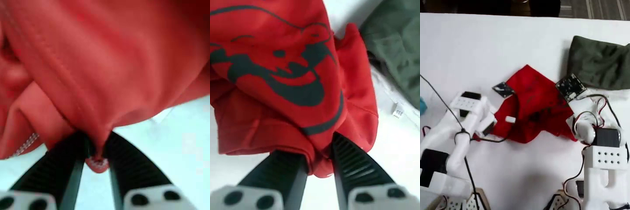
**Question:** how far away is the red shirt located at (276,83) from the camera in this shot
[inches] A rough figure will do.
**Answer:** 5

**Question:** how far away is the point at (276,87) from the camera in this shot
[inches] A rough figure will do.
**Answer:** 5

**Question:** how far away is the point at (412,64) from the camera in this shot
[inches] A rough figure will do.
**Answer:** 8

